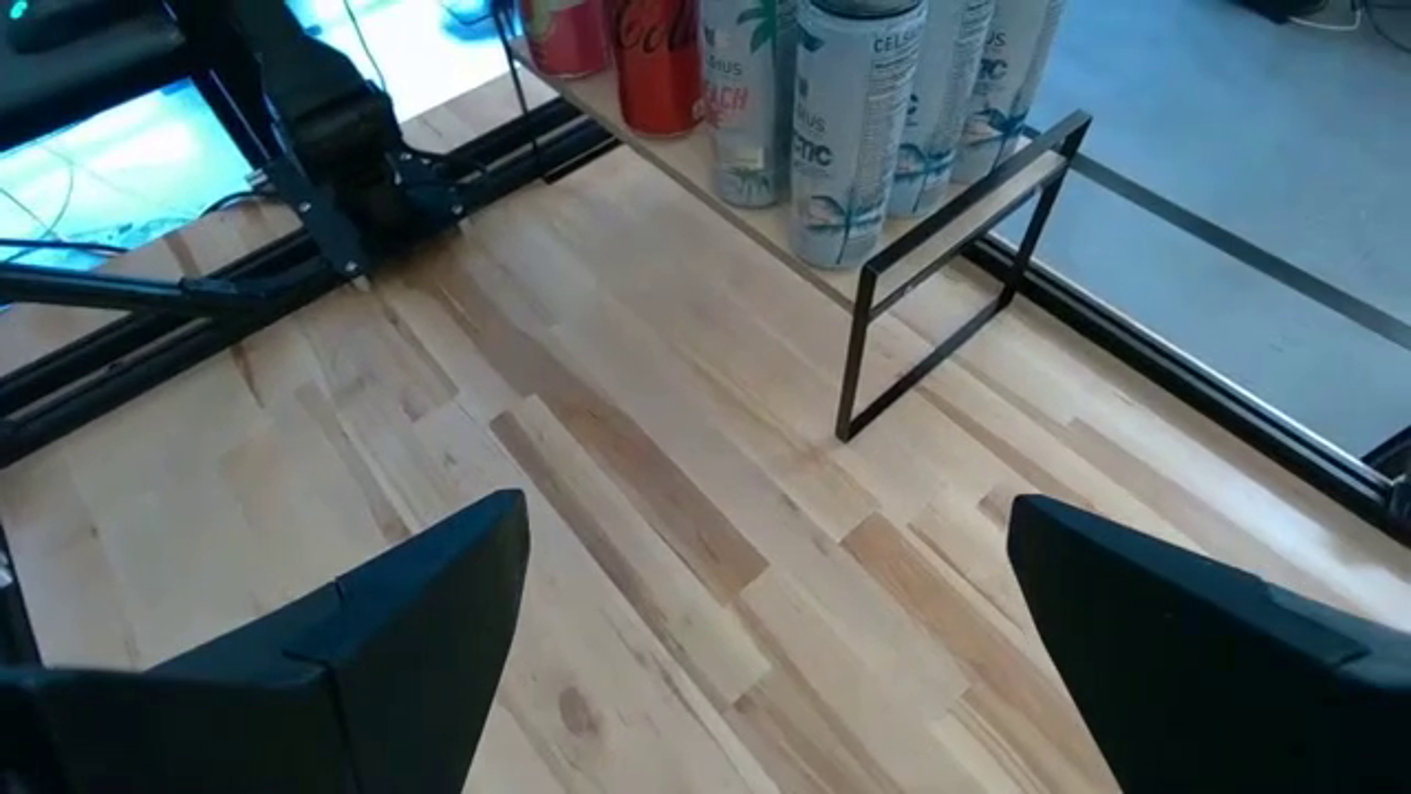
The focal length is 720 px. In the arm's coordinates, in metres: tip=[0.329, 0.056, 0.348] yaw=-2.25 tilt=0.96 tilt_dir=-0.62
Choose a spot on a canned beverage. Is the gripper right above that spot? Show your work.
Canned beverage: pixel (986, 122)
Going straight down, the gripper lands at: (797, 787)
Offset right in the picture ≈ 0.133 m
Offset up in the picture ≈ 0.329 m
Picture right, in the arm's axes = (cos(yaw), sin(yaw)) = (cos(-2.25), sin(-2.25)) = (-0.628, -0.778)
Picture up, in the arm's axes = (-sin(yaw), cos(yaw)) = (0.778, -0.628)
Move = offset right × picture right + offset up × picture up = 0.133 × (-0.628, -0.778) + 0.329 × (0.778, -0.628) = (0.172, -0.310) m
New position = tip + move = (0.329, 0.056) + (0.172, -0.310) = (0.501, -0.254) m
Distance to move = √(0.172² + (-0.310)²) = 0.355 m
Lined up (within 0.02 m)? 0.355 ≥ 0.02, so no
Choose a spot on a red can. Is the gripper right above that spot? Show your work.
Red can: pixel (653, 102)
Going straight down, the gripper lands at: (797, 787)
Offset right in the picture ≈ -0.072 m
Offset up in the picture ≈ 0.390 m
Picture right, in the arm's axes = (cos(yaw), sin(yaw)) = (cos(-2.25), sin(-2.25)) = (-0.628, -0.778)
Picture up, in the arm's axes = (-sin(yaw), cos(yaw)) = (0.778, -0.628)
Move = offset right × picture right + offset up × picture up = -0.072 × (-0.628, -0.778) + 0.390 × (0.778, -0.628) = (0.349, -0.189) m
New position = tip + move = (0.329, 0.056) + (0.349, -0.189) = (0.678, -0.133) m
Distance to move = √(0.349² + (-0.189)²) = 0.397 m
Lined up (within 0.02 m)? 0.397 ≥ 0.02, so no
